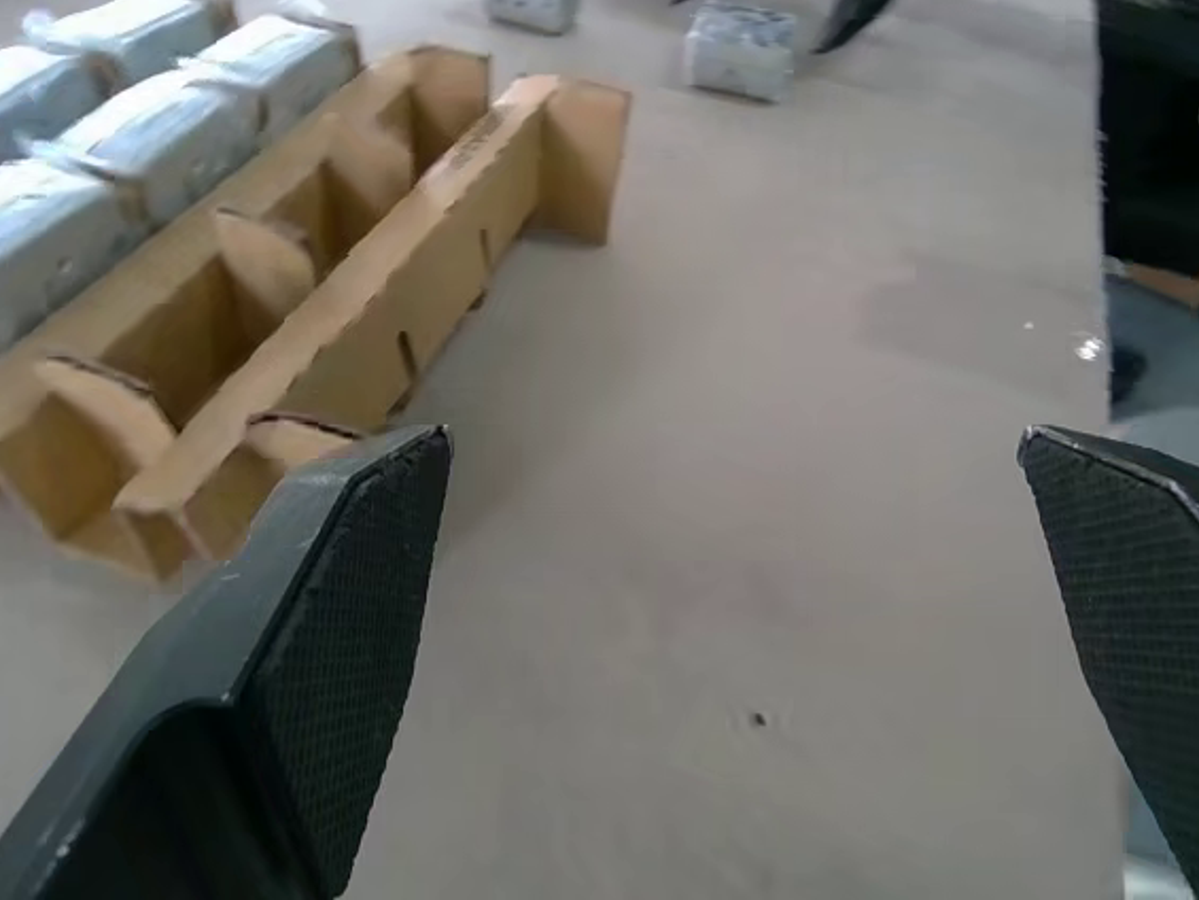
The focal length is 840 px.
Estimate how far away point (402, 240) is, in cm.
19.6
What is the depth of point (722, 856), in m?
0.14
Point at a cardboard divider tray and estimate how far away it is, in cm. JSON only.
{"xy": [206, 327], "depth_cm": 18.5}
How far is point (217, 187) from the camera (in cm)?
20.2
